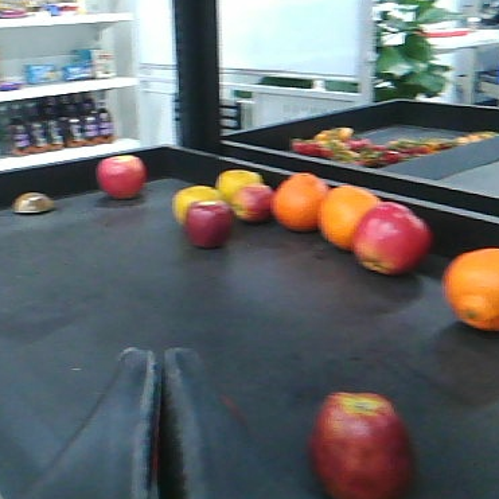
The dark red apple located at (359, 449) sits 39.5 centimetres from the gripper's fingertips.
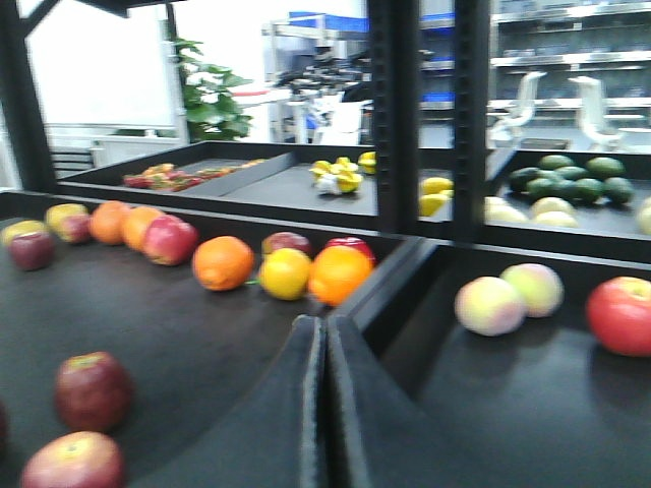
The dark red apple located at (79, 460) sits 37.4 centimetres from the gripper's fingertips.
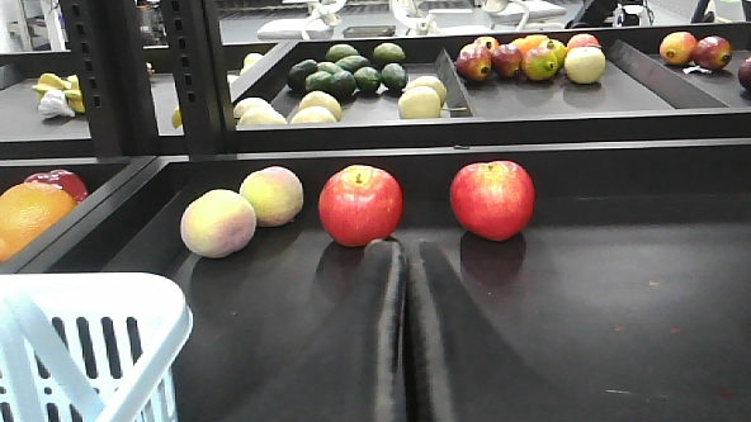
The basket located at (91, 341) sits 36.9 centimetres from the gripper's fingertips.
